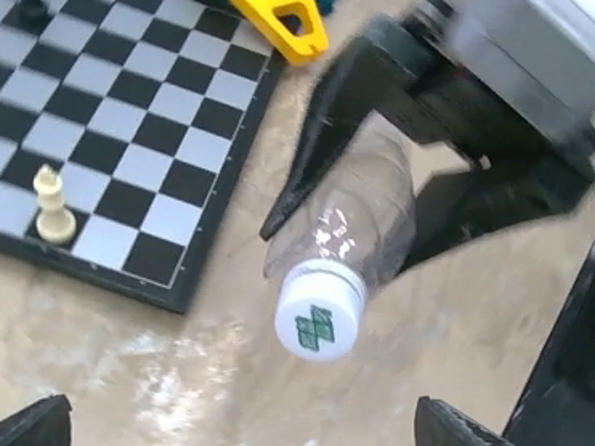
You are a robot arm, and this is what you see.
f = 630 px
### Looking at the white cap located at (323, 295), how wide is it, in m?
0.028 m

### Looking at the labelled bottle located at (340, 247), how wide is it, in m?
0.045 m

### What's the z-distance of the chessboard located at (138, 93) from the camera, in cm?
The depth is 49.8 cm.

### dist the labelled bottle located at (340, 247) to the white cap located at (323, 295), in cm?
roughly 3.1 cm

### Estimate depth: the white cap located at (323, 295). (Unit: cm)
Its depth is about 20.6 cm.

